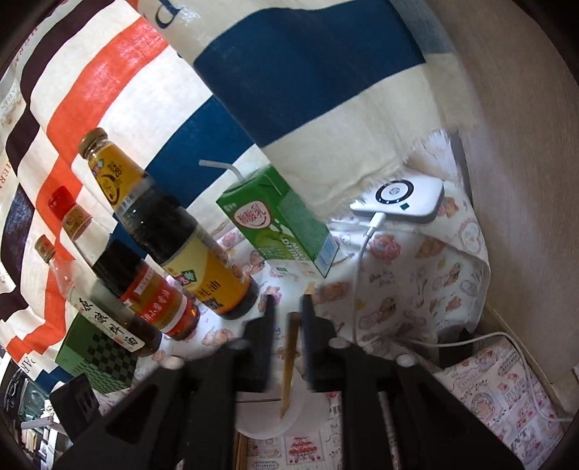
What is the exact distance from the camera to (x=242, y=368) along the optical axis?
0.064 m

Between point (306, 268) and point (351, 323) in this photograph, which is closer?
point (306, 268)

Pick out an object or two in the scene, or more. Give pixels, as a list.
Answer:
- thin wooden chopstick [288, 357]
- clear container [274, 419]

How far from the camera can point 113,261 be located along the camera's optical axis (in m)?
0.196

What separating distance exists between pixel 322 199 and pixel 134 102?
0.644ft

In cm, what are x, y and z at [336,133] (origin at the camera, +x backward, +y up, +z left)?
(-9.7, 5.4, -2.4)

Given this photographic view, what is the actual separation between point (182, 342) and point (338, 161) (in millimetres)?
278

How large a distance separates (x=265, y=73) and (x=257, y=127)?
3.0cm

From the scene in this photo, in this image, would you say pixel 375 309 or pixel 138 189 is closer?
pixel 138 189

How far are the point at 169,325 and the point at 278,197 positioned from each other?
21.2cm

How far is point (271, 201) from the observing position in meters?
0.161

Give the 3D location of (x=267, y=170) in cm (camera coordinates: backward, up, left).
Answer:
(-16.0, 5.5, 1.5)

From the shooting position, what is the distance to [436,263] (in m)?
0.205

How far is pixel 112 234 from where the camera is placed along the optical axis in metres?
0.205

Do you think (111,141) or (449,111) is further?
(111,141)

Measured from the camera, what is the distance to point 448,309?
266 mm

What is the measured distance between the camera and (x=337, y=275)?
19.9 centimetres

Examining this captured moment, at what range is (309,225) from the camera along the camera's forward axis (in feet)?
0.605
